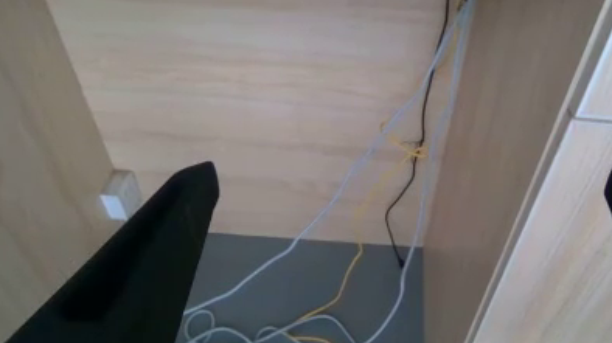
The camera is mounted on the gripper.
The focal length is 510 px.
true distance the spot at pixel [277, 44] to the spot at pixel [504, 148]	0.526 meters
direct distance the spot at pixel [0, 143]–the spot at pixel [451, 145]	0.764 meters
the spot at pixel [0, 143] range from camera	0.920 meters
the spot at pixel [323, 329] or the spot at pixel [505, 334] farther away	the spot at pixel [323, 329]
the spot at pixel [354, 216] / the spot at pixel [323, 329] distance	0.278 meters
